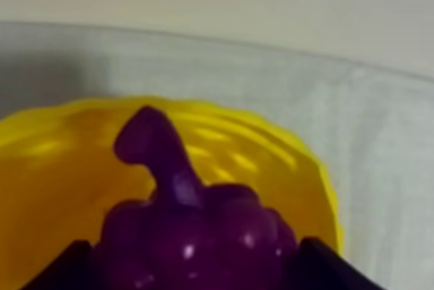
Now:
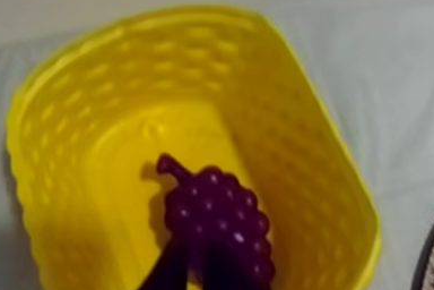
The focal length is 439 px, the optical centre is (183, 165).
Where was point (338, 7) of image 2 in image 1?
[398, 90]
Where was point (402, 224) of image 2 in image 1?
out of view
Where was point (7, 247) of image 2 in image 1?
out of view
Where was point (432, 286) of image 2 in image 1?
out of view
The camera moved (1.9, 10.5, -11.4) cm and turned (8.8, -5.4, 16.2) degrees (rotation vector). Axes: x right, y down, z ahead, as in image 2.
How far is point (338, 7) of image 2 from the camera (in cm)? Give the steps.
In image 1: (398, 90)
Lens distortion: too large to triangulate
Depth by eye ≈ 42.0 cm
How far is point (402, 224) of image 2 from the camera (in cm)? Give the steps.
In image 1: out of view, so can't triangulate
Depth by eye ≈ 34.3 cm
